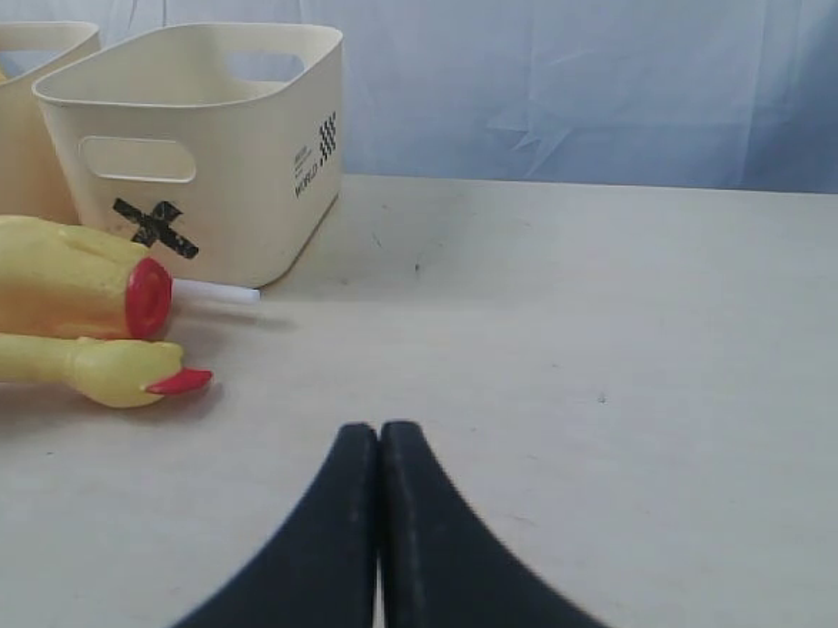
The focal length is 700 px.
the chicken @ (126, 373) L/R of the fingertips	left
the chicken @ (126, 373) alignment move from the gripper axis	left: 13.5cm, down: 10.8cm
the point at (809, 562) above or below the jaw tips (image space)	below
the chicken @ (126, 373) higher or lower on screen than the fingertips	higher
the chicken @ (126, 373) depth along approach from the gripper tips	24.6cm
